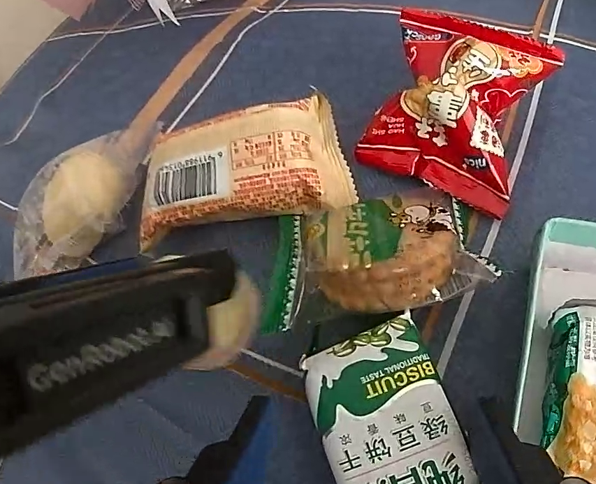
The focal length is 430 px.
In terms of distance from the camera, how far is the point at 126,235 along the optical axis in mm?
218

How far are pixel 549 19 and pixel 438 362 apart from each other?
0.750 ft

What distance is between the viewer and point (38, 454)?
171 millimetres

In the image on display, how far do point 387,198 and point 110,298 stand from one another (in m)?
0.110

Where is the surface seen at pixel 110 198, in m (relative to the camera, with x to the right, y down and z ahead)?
(-0.095, -0.024, 0.203)

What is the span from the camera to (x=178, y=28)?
0.335 meters

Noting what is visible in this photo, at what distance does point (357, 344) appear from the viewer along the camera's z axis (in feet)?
0.419

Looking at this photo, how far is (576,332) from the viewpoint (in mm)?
104

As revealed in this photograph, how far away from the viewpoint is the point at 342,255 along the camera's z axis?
0.441 feet

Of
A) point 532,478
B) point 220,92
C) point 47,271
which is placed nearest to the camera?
point 532,478

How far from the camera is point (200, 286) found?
3.56 inches

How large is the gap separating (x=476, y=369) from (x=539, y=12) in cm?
23.3

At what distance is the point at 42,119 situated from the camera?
1.129 feet

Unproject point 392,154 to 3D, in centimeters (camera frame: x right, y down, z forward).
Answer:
(3.9, -3.8, 17.7)

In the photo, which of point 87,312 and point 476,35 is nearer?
point 87,312

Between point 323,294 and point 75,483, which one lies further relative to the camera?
point 75,483

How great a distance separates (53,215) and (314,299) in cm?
14.8

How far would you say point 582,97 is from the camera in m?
0.176

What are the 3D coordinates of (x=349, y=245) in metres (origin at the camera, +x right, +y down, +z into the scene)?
(0.016, 0.001, 0.137)

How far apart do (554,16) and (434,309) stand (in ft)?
0.712

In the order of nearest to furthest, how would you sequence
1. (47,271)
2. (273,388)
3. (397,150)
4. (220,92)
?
(273,388) → (397,150) → (47,271) → (220,92)

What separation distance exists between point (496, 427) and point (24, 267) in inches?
8.83

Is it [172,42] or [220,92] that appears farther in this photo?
[172,42]
